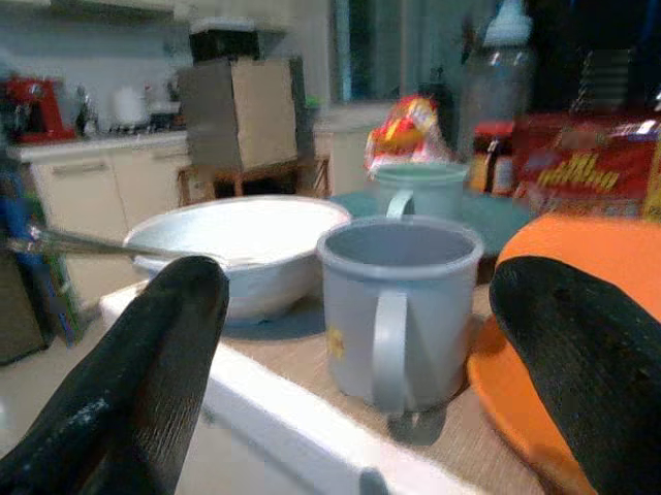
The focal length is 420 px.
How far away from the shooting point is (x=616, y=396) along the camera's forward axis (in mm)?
64

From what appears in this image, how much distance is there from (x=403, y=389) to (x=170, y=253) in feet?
0.721

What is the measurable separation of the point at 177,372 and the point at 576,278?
7.5 centimetres

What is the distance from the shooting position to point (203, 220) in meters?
0.353

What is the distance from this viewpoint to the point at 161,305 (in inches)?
2.86

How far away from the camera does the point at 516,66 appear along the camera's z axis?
1.646ft

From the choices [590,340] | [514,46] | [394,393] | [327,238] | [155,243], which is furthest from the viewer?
[514,46]

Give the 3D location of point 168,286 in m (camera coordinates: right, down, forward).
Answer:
(-0.031, 0.008, 0.080)

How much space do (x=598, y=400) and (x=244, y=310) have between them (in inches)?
8.05

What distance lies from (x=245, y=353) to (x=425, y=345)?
0.396 ft

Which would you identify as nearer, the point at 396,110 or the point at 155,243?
the point at 155,243

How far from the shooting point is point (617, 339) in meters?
0.064

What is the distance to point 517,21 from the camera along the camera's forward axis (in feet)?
1.613

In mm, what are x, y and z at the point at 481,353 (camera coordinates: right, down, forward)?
(74, 54, 205)

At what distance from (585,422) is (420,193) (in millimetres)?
248

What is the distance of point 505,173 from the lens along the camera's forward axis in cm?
46.1

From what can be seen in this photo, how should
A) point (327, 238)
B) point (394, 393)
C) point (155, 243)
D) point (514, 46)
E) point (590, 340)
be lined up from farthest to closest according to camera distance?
1. point (514, 46)
2. point (155, 243)
3. point (327, 238)
4. point (394, 393)
5. point (590, 340)

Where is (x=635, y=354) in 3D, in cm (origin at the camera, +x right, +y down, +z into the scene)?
(4.5, 1.6, 6.1)

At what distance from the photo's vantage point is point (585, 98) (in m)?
0.508

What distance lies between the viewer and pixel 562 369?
77mm

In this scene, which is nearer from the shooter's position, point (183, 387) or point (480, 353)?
point (183, 387)

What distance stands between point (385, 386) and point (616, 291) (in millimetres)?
101

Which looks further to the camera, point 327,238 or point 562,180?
point 562,180
